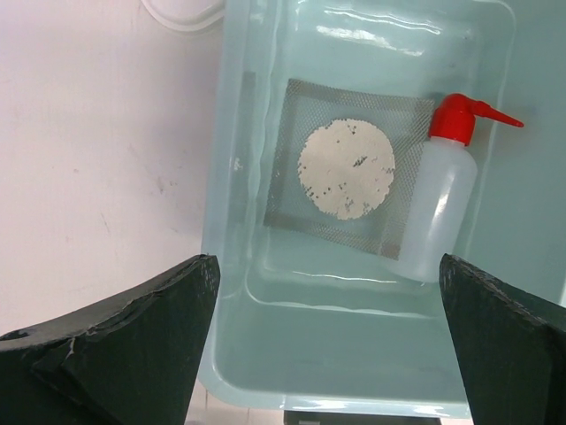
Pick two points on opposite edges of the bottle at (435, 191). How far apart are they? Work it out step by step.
Real size ≈ 13.5 cm
Edges: (398, 260), (485, 104)
Apparent size = √((485 − 398)² + (260 − 104)²) = 179 px
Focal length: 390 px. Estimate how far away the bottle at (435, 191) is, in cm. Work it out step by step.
Distance = focal length × real size / apparent size = 390 × 13.5 / 179 = 29.4 cm
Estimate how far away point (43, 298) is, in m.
0.331
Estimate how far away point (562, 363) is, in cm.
6.9
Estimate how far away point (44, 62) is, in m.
0.296
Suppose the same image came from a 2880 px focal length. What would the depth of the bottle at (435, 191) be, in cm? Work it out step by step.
Distance = focal length × real size / apparent size = 2880 × 13.5 / 179 = 217.2 cm
